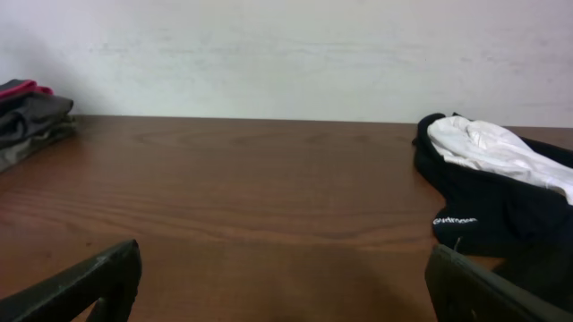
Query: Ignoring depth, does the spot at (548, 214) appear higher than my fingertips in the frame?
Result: yes
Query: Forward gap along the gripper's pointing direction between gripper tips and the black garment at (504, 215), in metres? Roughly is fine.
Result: 0.20 m
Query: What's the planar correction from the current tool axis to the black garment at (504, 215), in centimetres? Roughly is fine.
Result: right by 25 cm / down by 12 cm
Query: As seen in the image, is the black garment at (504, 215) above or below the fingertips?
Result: above
